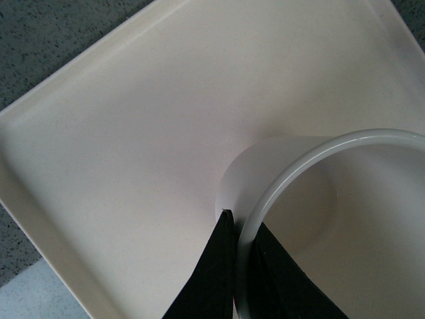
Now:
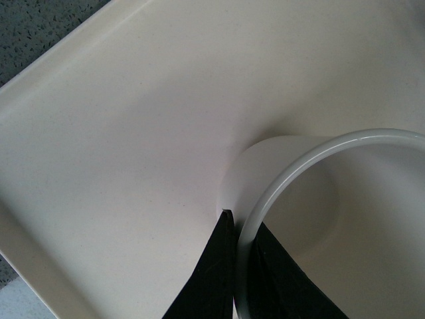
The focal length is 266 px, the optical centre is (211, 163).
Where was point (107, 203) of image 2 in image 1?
[119, 191]
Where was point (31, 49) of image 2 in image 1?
[58, 56]
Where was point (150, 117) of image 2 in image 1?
[159, 117]
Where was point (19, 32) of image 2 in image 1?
[48, 41]
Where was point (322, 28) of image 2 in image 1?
[310, 44]
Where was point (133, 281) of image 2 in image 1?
[140, 263]
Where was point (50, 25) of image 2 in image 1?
[75, 36]
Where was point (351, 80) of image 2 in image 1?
[335, 89]
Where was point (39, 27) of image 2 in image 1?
[66, 37]
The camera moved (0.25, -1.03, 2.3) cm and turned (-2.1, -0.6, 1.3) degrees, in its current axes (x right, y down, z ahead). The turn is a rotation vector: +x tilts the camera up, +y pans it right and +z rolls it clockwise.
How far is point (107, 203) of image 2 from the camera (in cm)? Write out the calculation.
Match in image 1: (119, 191)
Lens distortion: small
With the camera's turn undone = (119, 191) rotated by (2.1, 0.6, -1.3) degrees = (123, 183)
Disparity in y = 183 - 203 = -20 px
Pixels from centre = 183 - 163 = 20 px
Depth = (focal length · move down - pixels from centre · move ahead) / disparity = (266 · (-1.03) - 20 · 2.3) / (-20) = (-273.98 - 46) / (-20) = -319.98 / (-20) = 16.0 cm
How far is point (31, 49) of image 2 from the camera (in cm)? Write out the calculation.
Match in image 1: (58, 56)
Lens distortion: small
With the camera's turn undone = (58, 56) rotated by (2.1, 0.6, -1.3) degrees = (57, 49)
Disparity in x = 57 - 31 = 26 px
Pixels from centre = 57 - 211 = -154 px
Depth = (focal length · move right - pixels from centre · move ahead) / disparity = (266 · 0.25 - (-154) · 2.3) / 26 = (66.5 - (-354.2)) / 26 = 420.7 / 26 = 16.2 cm
